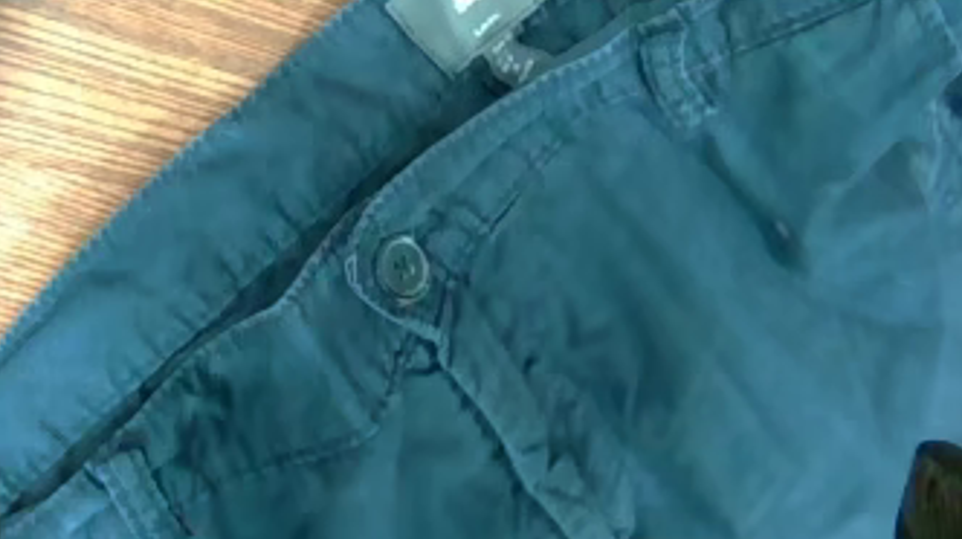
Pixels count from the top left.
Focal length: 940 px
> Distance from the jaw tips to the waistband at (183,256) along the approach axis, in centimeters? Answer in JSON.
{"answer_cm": 13.5}
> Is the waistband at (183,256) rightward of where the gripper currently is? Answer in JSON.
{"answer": false}
